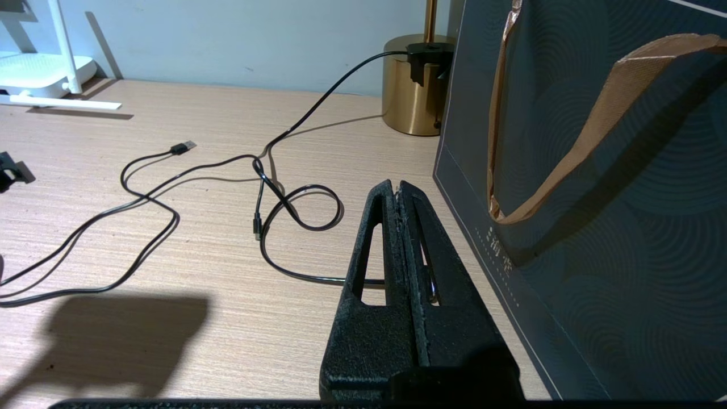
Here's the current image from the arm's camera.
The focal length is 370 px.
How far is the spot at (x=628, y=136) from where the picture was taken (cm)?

It's about 18.4 cm away.

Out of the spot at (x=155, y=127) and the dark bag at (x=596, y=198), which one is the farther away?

I think the spot at (x=155, y=127).

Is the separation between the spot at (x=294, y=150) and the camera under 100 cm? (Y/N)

Y

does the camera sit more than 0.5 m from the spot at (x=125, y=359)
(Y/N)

N

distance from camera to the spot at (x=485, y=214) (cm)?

That's 35.2 cm.

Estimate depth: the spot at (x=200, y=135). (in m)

Somewhere near 0.533 m.

